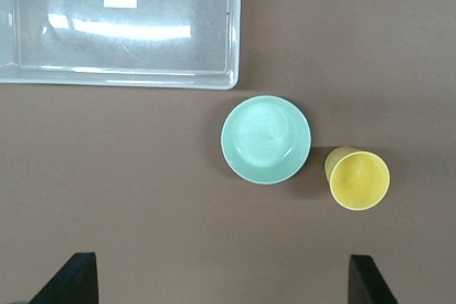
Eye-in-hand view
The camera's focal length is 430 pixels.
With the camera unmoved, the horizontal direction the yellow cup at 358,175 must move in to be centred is left.
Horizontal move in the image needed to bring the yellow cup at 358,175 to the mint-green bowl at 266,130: left.
